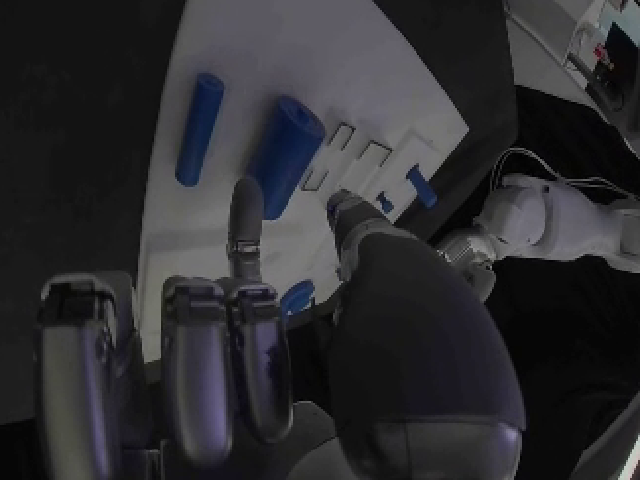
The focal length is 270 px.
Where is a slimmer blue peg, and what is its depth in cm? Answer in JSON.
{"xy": [199, 128], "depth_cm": 11.8}
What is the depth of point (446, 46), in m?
0.183
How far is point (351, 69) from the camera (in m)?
0.158
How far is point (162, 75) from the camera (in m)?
0.106
